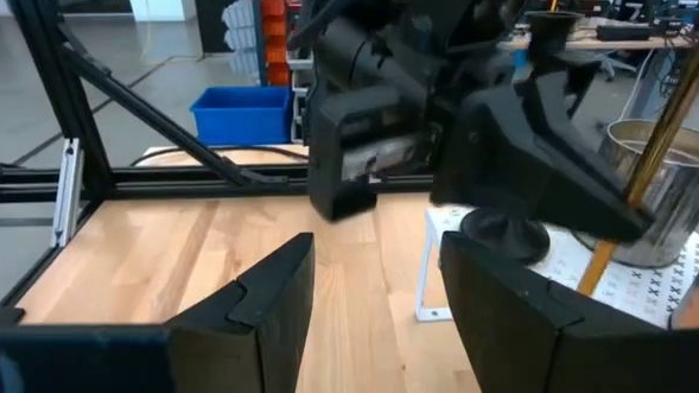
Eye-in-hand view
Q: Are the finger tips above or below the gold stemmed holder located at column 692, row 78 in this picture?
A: below
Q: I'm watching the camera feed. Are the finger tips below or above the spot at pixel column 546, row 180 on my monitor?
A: below
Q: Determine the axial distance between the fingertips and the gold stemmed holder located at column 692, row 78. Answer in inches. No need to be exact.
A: about 1 in
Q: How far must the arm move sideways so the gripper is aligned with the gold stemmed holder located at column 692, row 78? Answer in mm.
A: right: 101 mm
